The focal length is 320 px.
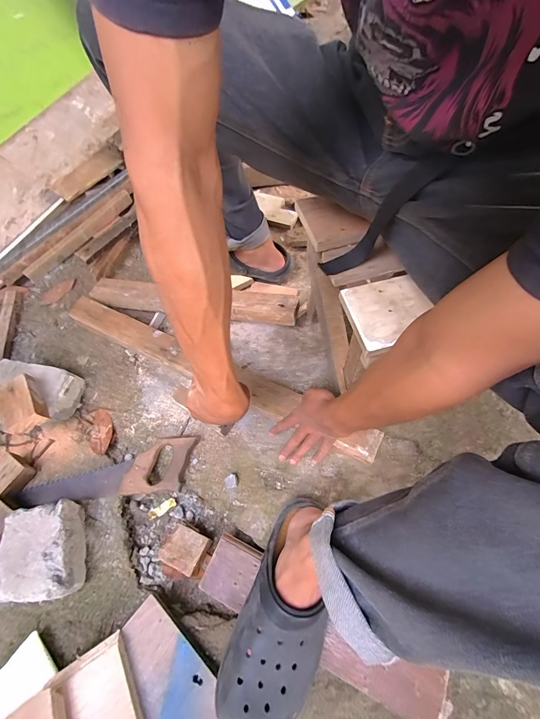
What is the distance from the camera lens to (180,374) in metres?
0.661

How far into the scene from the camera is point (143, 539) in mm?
575

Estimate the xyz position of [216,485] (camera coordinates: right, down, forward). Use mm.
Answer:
(-97, 226, 570)

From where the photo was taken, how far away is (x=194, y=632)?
1.574 feet

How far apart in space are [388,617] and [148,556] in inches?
17.60

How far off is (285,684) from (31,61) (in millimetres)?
1670

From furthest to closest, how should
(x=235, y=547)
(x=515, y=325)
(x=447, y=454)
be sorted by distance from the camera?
1. (x=447, y=454)
2. (x=235, y=547)
3. (x=515, y=325)

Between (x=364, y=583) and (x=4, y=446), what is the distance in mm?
713

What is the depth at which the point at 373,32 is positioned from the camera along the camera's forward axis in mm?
224

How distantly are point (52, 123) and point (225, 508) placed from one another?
1.226 meters

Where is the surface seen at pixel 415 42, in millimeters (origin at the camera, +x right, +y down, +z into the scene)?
(95, -207, 207)

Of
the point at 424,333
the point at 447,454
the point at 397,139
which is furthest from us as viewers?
the point at 447,454

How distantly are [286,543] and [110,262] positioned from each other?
0.788m

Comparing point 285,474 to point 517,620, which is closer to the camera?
point 517,620

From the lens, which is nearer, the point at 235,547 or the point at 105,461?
the point at 235,547

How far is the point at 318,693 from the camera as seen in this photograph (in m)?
0.432

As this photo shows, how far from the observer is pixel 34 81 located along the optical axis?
3.355 ft

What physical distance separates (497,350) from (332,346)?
0.372 m

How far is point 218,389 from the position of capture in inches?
13.70

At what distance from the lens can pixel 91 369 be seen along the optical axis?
0.714 metres

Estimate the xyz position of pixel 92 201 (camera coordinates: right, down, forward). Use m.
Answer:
(-0.503, -0.449, 0.901)

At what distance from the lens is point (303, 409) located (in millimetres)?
524
